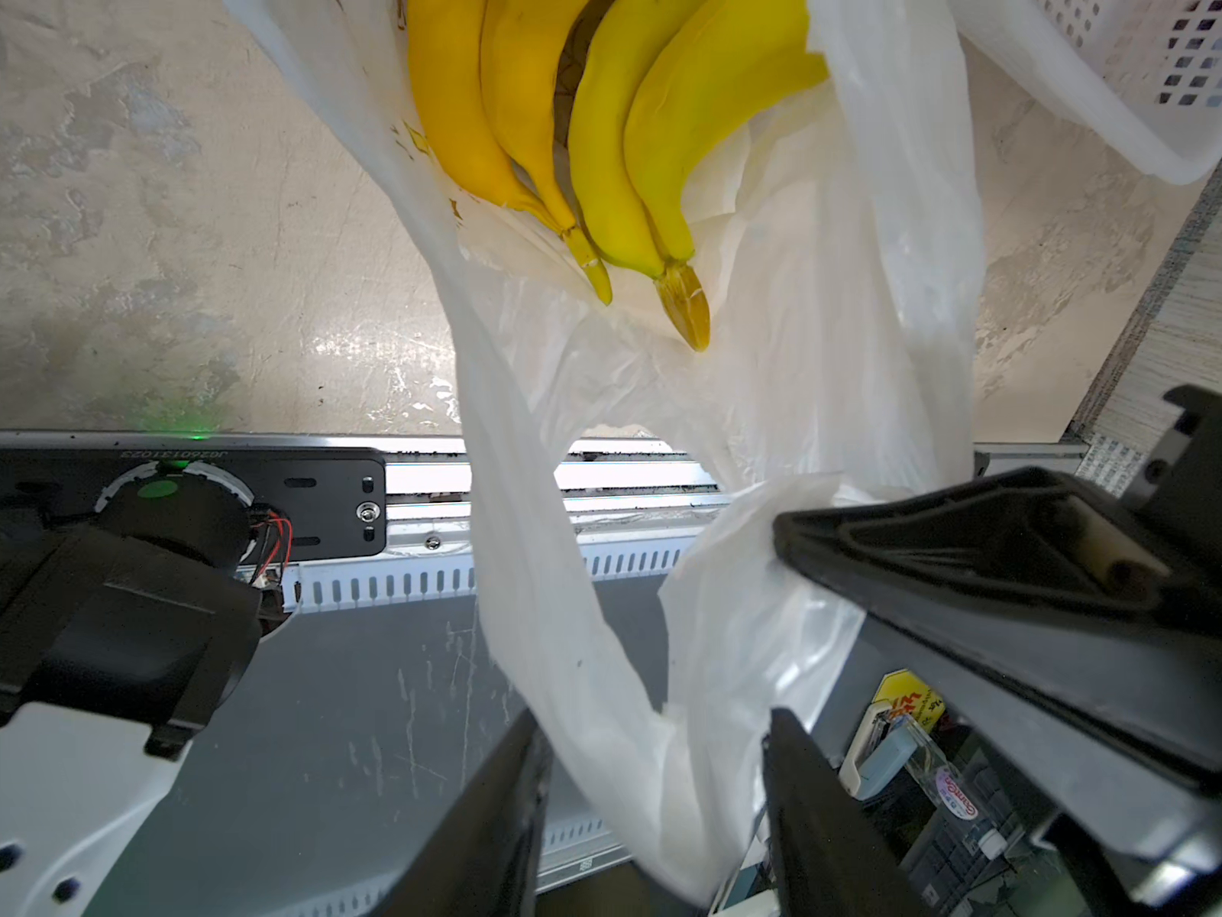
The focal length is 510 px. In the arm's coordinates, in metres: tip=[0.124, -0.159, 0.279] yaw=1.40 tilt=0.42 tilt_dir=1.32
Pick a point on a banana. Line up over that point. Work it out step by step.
Banana: pixel (521, 49)
Going straight down, the gripper lands at: (483, 326)
Offset right in the image: about 0.029 m
Offset up in the image: about 0.125 m
Image right, in the arm's axes = (cos(yaw), sin(yaw)) = (cos(1.40), sin(1.40)) = (0.170, 0.985)
Image up, in the arm's axes = (-sin(yaw), cos(yaw)) = (-0.985, 0.170)
Move = offset right * image right + offset up * image up = 0.029 * (0.170, 0.985) + 0.125 * (-0.985, 0.170) = (-0.118, 0.050) m
Goal = tip + move = (0.124, -0.159) + (-0.118, 0.050) = (0.006, -0.109) m
Length of the move = sqrt((-0.118)^2 + 0.050^2) = 0.128 m
Lined up before the move (within 0.02 m)? 0.128 >= 0.02, so no
